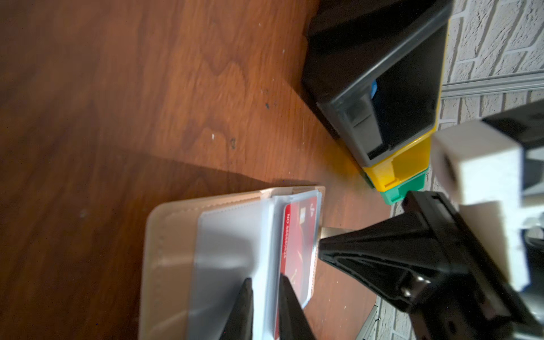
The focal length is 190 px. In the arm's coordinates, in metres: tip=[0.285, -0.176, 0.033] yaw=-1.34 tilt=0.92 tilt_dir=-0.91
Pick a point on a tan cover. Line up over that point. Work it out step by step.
Tan cover: at (170, 265)
Spot straight below the gripper: (246, 275)
Gap right in the image: about -0.039 m
Gap up in the image: about 0.023 m
Image right, in the arm's axes = (cos(yaw), sin(yaw)) = (cos(-1.34), sin(-1.34)) = (0.229, -0.973)
Image up, in the arm's axes = (-sin(yaw), cos(yaw)) = (0.973, 0.229)
Move = gap right * image right + gap up * image up = -0.039 * (0.229, -0.973) + 0.023 * (0.973, 0.229) = (0.013, 0.043) m
New position = tip + move = (0.285, -0.176) + (0.013, 0.043) = (0.298, -0.133) m
Length of the move = sqrt(0.013^2 + 0.043^2) = 0.045 m
Lined up before the move (within 0.02 m)? 0.045 >= 0.02, so no
